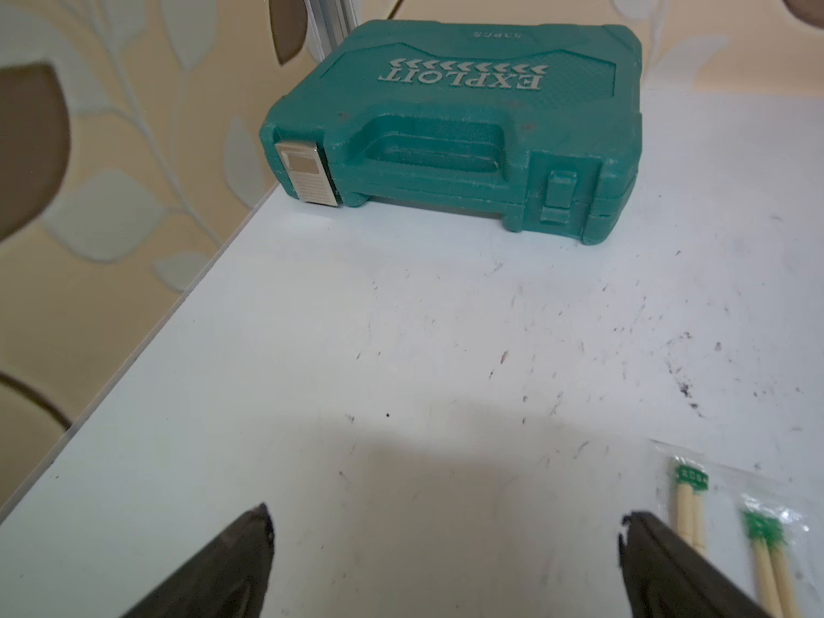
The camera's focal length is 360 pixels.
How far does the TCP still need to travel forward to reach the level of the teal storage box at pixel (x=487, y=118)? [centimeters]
I'd say 20.0 cm.
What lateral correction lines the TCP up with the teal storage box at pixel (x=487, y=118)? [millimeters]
Around 25 mm to the right.
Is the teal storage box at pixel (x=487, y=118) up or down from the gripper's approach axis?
It's up.
